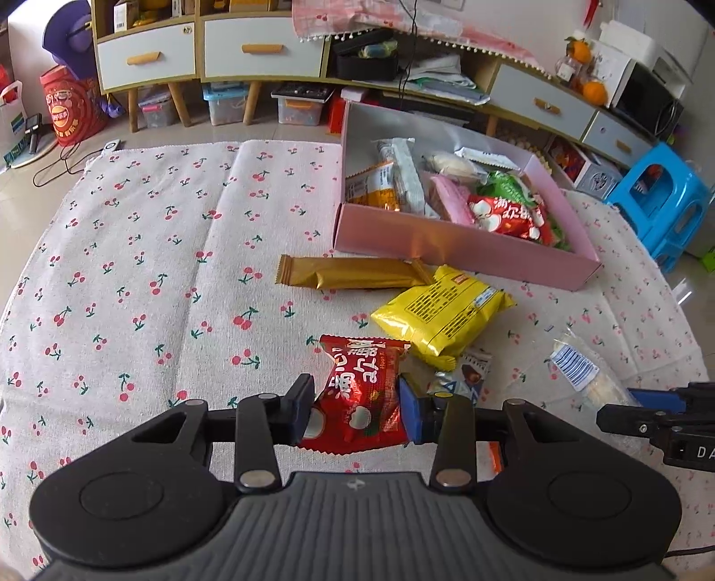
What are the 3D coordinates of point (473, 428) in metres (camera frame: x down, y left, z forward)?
(0.033, -0.031, 0.079)

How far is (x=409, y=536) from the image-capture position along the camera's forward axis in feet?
0.149

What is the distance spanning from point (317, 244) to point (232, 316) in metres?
0.087

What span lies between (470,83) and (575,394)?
103.5 centimetres

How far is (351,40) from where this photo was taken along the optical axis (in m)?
0.727

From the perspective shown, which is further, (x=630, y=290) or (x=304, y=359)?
(x=630, y=290)

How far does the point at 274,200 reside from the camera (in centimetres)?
27.3

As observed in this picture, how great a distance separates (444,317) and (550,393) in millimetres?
111

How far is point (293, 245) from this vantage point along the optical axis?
24.7 cm

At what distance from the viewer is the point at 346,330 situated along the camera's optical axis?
0.213m

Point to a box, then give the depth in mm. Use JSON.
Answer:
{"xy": [465, 250], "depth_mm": 244}

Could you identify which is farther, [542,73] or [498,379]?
[542,73]

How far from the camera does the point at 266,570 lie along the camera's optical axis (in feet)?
0.121

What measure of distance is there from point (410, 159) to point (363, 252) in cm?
11.4

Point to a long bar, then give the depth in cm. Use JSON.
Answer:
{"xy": [353, 273], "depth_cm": 21.7}

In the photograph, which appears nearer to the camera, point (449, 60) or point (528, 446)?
point (528, 446)

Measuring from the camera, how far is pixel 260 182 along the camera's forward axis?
0.936 feet

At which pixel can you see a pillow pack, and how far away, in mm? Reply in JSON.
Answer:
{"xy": [443, 313], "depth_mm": 198}

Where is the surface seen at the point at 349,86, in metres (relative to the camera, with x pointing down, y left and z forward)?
(-0.693, 0.016, 0.899)

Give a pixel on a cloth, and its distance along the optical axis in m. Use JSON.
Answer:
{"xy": [134, 267], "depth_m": 0.213}

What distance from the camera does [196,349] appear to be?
18.8 cm
